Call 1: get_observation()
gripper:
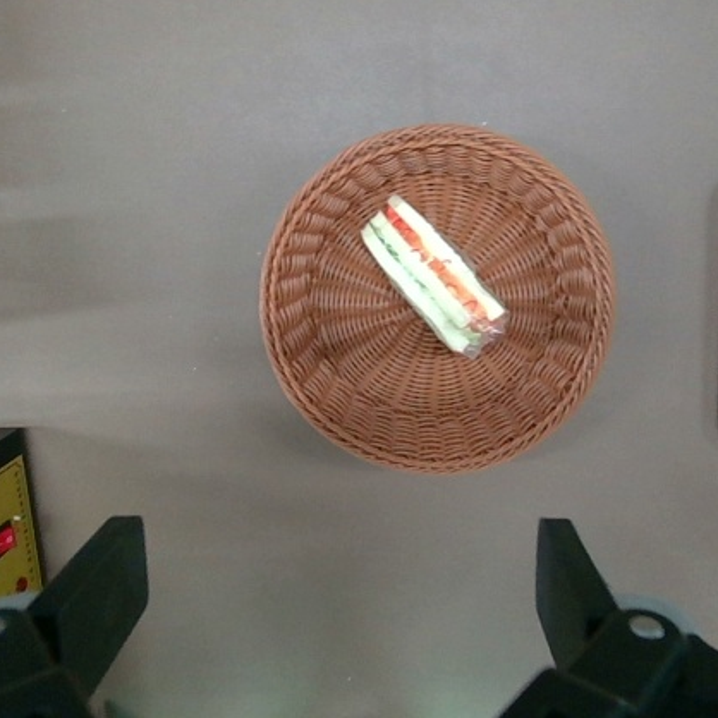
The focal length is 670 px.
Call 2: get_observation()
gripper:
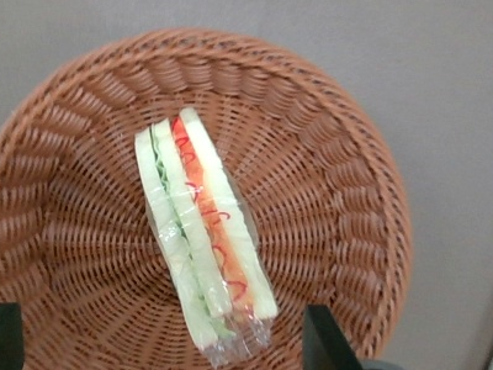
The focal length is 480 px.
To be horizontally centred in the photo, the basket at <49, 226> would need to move right.
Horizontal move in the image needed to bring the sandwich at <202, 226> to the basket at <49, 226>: left.
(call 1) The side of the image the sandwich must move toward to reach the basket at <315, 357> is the left.
